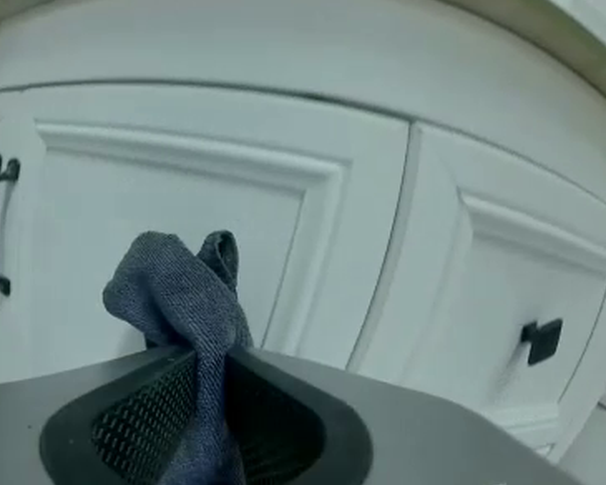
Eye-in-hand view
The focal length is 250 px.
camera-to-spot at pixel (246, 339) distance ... 4.3 in
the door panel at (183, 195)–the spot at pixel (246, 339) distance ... 3.4 in
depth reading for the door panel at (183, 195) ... 5.1 in
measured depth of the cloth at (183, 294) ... 3.8 in
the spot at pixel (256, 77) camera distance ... 4.8 in
